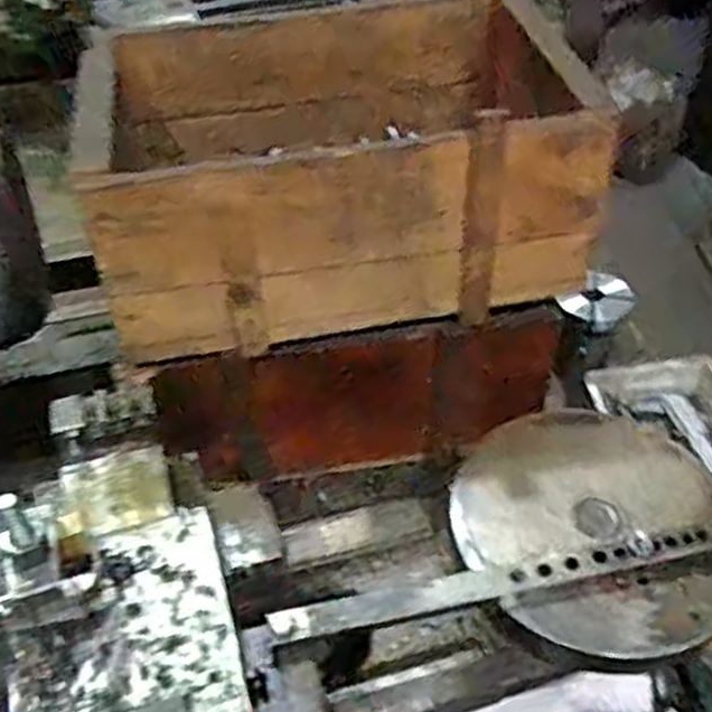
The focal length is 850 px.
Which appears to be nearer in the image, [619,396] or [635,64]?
[619,396]

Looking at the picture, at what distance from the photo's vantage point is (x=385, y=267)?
613 mm

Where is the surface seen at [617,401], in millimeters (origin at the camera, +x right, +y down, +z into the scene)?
(248, 43, 802)

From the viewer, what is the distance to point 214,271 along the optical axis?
1.913 feet

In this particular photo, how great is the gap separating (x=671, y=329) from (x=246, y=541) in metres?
2.089

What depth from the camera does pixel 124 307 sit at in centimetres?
58.1

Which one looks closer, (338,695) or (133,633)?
(133,633)

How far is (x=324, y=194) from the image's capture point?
1.831 feet

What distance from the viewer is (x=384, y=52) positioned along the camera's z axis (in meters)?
0.748

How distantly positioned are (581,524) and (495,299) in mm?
187

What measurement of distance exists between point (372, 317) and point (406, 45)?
0.266 metres

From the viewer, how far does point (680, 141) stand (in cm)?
263.9

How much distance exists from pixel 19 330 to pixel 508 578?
0.451m

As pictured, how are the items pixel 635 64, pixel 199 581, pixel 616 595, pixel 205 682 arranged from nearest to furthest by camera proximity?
pixel 205 682
pixel 199 581
pixel 616 595
pixel 635 64

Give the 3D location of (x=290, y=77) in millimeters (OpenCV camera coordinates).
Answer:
(-57, -243, 746)

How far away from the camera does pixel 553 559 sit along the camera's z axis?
532 millimetres

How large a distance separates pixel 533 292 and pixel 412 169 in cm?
16.2

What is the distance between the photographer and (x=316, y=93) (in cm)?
75.7

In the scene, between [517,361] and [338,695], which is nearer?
[338,695]

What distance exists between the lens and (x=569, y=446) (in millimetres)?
610

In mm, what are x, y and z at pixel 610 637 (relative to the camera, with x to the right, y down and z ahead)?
(150, 166, 499)

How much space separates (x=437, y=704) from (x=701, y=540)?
7.73 inches

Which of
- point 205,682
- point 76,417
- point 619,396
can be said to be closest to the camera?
point 205,682
